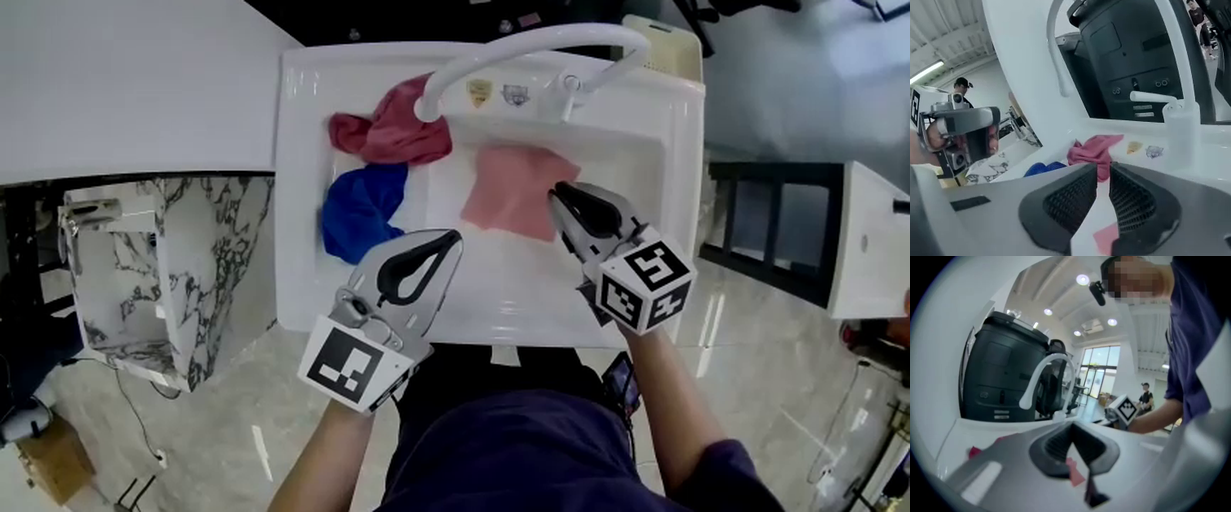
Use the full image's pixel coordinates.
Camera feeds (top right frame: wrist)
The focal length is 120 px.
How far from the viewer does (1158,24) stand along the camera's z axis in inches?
9.96

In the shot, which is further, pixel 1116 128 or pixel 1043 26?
pixel 1043 26

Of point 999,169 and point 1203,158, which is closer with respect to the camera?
point 1203,158

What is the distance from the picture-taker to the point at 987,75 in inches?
117.44

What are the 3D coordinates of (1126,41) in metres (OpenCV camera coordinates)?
(0.209, -0.340, 0.374)

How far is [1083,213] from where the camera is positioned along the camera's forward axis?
0.318ft

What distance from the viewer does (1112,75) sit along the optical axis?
0.53 m

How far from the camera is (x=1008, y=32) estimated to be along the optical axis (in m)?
0.39

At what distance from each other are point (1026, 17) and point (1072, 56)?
1.555 feet

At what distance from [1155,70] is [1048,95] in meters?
0.44

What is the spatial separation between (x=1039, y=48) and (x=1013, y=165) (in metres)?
0.63

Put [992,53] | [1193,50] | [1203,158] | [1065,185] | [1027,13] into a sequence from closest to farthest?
1. [1065,185]
2. [1203,158]
3. [1193,50]
4. [1027,13]
5. [992,53]

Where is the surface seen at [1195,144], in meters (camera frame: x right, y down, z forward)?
(0.180, 0.035, 0.127)

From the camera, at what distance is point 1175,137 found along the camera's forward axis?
0.14m

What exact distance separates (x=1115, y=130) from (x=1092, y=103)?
570 millimetres

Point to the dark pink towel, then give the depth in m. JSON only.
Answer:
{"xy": [1093, 147], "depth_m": 0.359}

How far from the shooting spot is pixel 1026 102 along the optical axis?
0.47 meters

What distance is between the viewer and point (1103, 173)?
0.32 metres
